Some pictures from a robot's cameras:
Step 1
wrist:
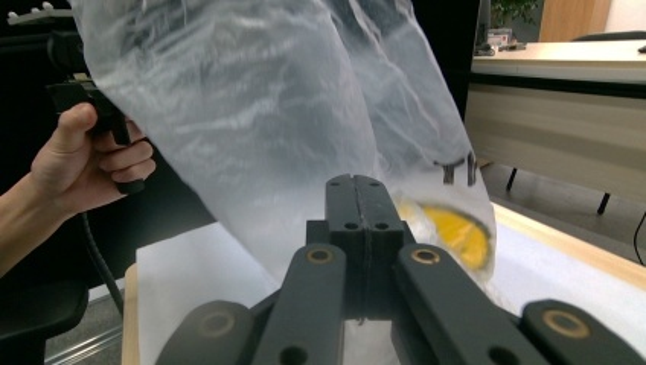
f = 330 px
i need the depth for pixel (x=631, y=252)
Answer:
1319 millimeters
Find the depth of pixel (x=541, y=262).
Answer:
420 millimeters
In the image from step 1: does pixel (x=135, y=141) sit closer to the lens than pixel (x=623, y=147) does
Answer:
Yes
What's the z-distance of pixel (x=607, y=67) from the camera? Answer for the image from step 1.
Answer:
1189 millimeters
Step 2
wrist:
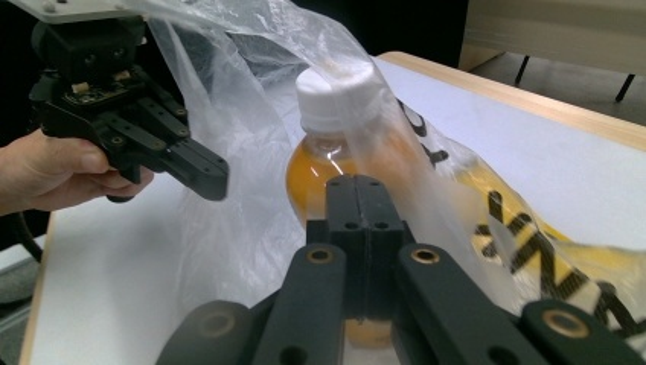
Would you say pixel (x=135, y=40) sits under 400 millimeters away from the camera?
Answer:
Yes
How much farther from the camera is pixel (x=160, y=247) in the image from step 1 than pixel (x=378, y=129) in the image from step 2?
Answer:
412 millimeters
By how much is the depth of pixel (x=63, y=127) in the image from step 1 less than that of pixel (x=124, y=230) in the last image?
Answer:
85 millimeters
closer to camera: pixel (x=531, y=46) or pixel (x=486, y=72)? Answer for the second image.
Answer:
Pixel (x=531, y=46)
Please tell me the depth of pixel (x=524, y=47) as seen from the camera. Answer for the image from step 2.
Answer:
1426 millimeters
